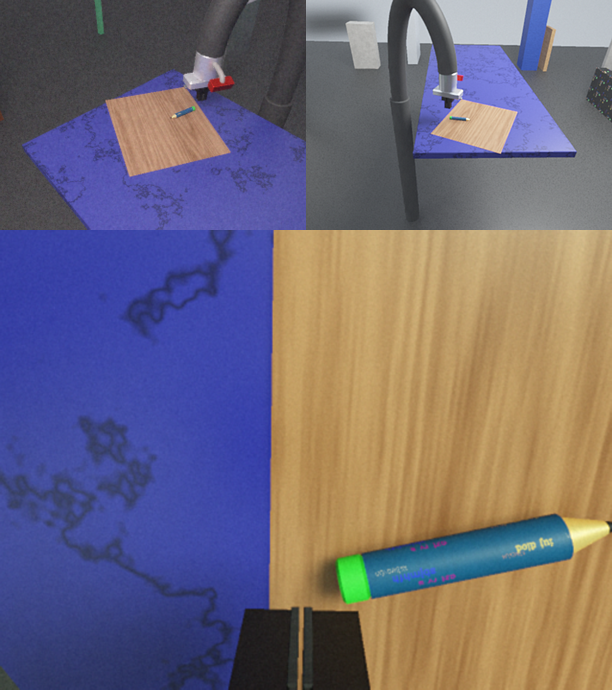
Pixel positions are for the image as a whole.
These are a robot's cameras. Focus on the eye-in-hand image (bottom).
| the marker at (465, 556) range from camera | 0.143 m |
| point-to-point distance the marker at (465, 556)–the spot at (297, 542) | 0.053 m |
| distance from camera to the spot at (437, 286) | 0.131 m |
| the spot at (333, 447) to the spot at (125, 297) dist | 0.073 m |
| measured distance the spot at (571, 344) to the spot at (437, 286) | 0.044 m |
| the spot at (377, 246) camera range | 0.128 m |
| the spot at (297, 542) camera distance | 0.156 m |
